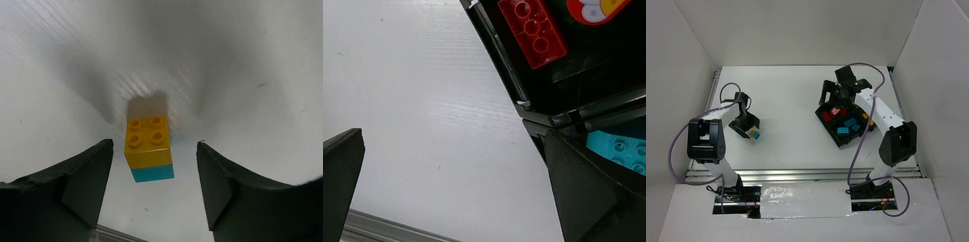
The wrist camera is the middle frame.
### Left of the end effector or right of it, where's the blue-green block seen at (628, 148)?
That's right.

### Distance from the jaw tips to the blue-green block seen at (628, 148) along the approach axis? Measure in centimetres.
Something like 4.6 centimetres.

